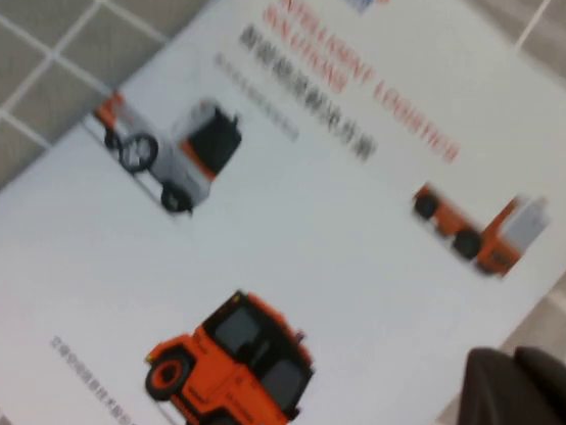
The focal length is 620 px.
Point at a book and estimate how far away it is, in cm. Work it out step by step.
Location: (305, 235)
Edge pixels: (133, 77), (436, 416)
Span in pixels = √((436 - 133)² + (416 - 77)²) = 455 px
Actual span ≈ 21.2 cm
Distance = focal length · actual span / span in pixels = 620 · 21.2 / 455 = 28.9 cm
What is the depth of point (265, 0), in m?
0.319
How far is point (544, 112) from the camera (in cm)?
30.5
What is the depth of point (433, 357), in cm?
27.3
